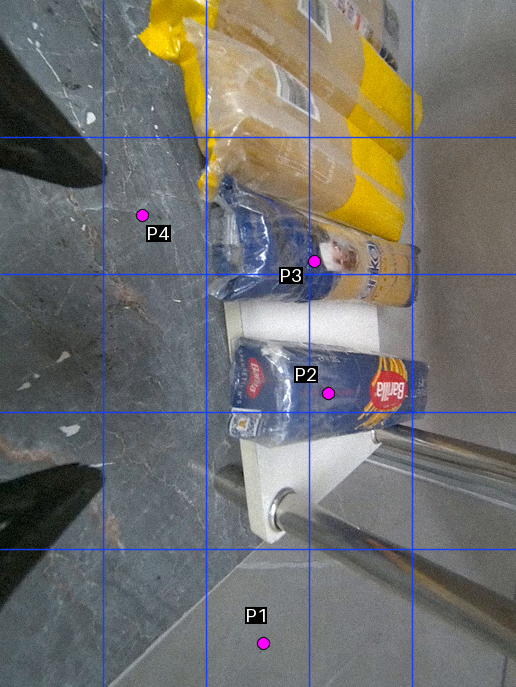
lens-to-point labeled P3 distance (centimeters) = 18.6
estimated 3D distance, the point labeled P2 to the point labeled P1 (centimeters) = 26.5
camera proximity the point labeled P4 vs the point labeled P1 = point labeled P4
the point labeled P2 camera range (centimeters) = 18.5
